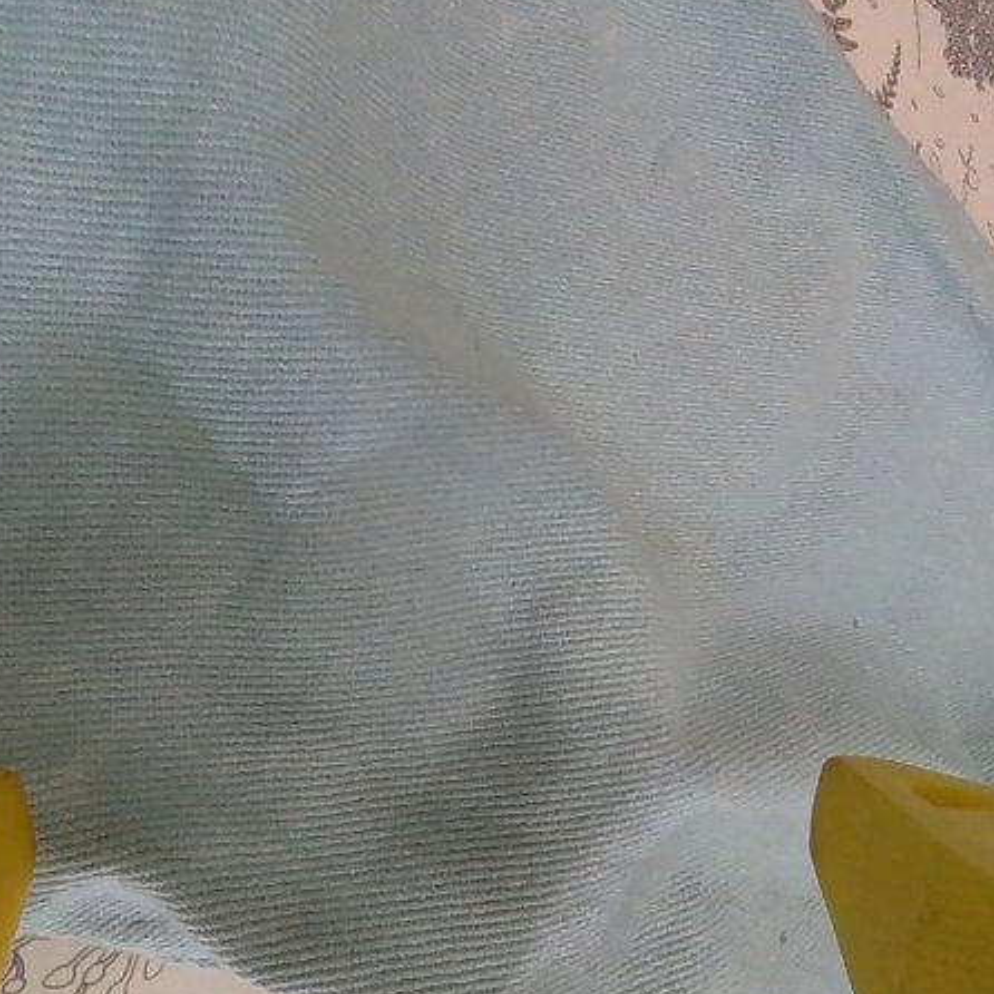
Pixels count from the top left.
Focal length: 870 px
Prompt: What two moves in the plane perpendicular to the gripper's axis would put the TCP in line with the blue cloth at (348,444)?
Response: left 0.010 metres and up 0.022 metres

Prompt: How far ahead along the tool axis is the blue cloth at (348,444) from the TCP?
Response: 0.050 metres

